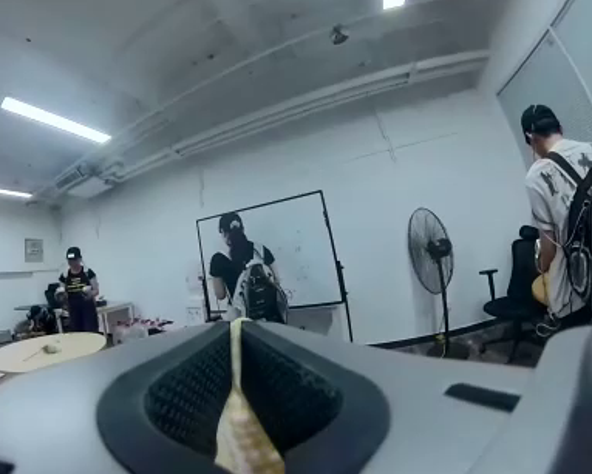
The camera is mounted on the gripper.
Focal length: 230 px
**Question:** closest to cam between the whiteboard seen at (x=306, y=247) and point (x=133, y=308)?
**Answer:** the whiteboard seen at (x=306, y=247)

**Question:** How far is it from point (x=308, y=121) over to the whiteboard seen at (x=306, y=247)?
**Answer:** 168.5cm

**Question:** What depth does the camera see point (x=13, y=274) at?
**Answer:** 251.1cm

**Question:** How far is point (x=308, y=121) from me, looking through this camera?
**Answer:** 268.6cm

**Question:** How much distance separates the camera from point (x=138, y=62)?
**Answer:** 179.4cm

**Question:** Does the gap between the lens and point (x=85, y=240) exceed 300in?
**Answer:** no

